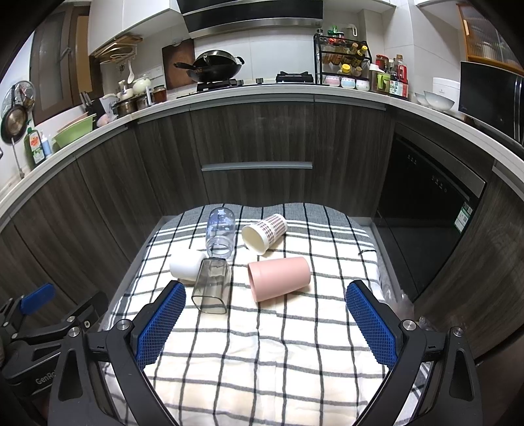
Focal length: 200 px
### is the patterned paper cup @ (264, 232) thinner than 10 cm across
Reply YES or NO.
YES

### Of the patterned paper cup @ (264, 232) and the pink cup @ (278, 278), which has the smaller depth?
the pink cup

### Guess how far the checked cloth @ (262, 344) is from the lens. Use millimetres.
293 mm

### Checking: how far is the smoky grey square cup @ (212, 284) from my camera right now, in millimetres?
331 mm

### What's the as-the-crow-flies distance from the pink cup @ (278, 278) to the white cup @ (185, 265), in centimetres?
18.3 cm

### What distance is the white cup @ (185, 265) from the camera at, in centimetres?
36.9 cm

